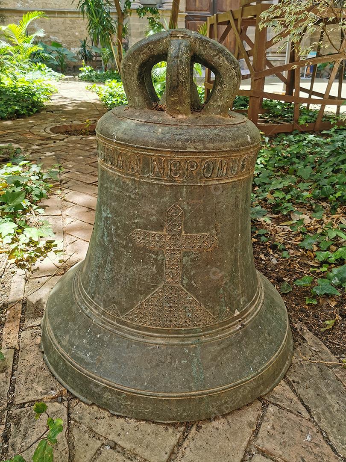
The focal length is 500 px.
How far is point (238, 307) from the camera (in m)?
1.257
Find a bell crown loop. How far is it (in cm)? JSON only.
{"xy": [180, 73], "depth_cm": 105.4}
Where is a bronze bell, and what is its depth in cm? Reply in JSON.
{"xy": [172, 253], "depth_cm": 114.8}
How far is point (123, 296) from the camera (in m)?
1.208
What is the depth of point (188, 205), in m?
1.112
